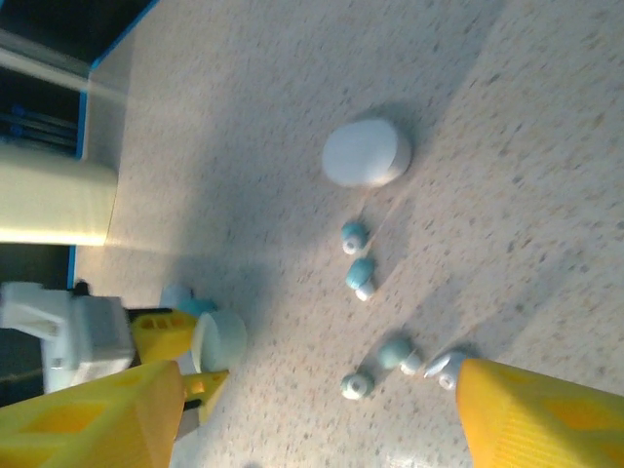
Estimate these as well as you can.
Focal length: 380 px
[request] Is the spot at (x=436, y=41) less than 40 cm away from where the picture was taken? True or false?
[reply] True.
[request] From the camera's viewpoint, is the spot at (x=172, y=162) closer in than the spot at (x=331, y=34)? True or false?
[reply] False.
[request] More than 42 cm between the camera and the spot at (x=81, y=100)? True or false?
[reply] True.
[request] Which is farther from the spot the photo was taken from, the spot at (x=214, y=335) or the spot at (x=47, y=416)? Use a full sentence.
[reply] Between the spot at (x=214, y=335) and the spot at (x=47, y=416), the object deeper in the scene is the spot at (x=214, y=335).
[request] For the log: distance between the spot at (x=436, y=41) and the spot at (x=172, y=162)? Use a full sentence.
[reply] The real-world distance between the spot at (x=436, y=41) and the spot at (x=172, y=162) is approximately 33.6 cm.
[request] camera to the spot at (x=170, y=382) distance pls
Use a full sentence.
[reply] The range from the camera to the spot at (x=170, y=382) is 8.7 cm.
